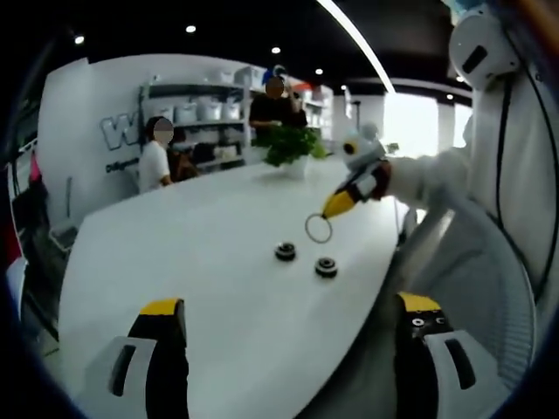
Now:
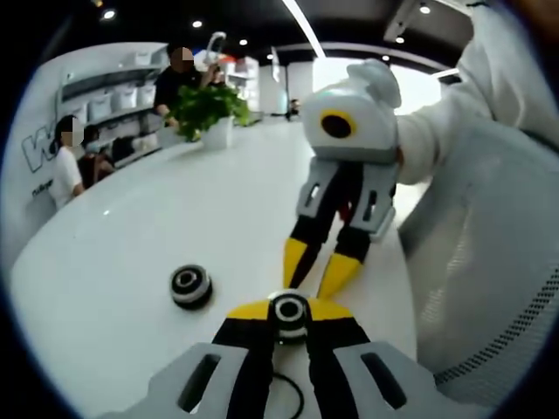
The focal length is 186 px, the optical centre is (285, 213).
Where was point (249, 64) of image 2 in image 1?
[324, 93]
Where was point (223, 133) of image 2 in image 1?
[302, 167]
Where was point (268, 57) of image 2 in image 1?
[342, 87]
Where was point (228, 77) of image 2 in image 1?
[305, 104]
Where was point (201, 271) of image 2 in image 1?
[294, 246]
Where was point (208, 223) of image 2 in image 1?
[294, 229]
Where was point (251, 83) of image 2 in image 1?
[326, 112]
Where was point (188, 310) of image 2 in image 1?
[283, 261]
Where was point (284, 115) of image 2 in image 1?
hidden
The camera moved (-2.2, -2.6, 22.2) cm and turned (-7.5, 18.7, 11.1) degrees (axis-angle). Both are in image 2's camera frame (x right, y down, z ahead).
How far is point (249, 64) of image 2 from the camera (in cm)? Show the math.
Match in image 1: (324, 93)
Lens distortion: too large to triangulate
Estimated depth ≈ 334.7 cm
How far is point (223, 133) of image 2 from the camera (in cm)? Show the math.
Match in image 1: (302, 167)
Lens distortion: too large to triangulate
Estimated depth ≈ 69.2 cm
